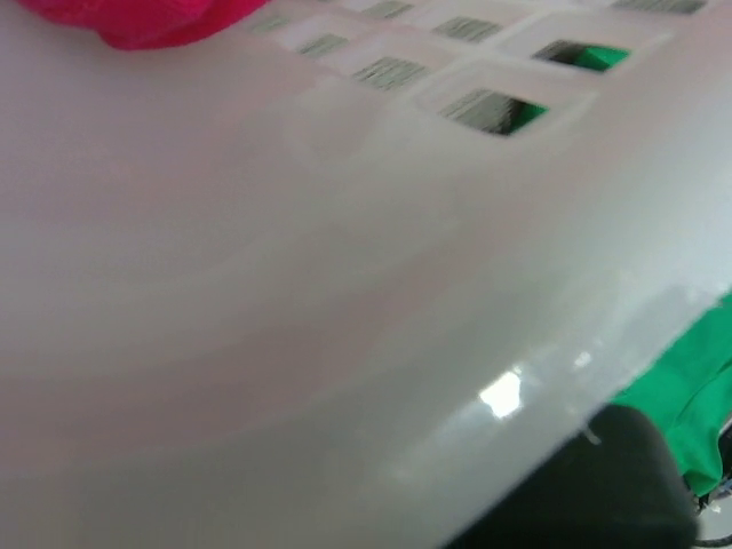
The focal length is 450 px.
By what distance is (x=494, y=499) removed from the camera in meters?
0.031

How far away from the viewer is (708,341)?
13.33 inches

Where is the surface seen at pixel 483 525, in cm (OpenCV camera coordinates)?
(0.8, 1.6, 2.9)

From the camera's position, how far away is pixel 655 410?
33.6 centimetres

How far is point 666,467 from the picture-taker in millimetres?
32

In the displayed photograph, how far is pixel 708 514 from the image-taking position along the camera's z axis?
501 mm

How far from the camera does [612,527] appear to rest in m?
0.029

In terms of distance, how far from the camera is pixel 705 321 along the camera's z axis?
32.2cm

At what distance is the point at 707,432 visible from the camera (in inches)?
16.38

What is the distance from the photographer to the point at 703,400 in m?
0.385
